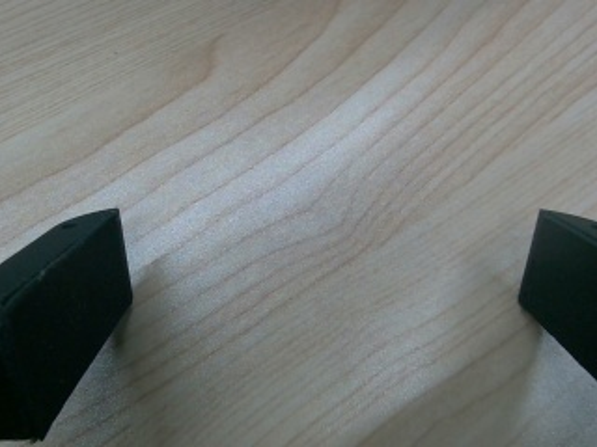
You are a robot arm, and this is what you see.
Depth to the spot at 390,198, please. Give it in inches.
5.2 inches.
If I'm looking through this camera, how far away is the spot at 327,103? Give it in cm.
14.5 centimeters from the camera.
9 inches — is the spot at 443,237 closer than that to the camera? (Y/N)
Y.
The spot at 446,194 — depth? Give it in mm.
133 millimeters or so.
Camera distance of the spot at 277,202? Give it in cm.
Roughly 12.8 centimeters from the viewpoint.
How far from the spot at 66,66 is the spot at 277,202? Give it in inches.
The distance is about 3.6 inches.
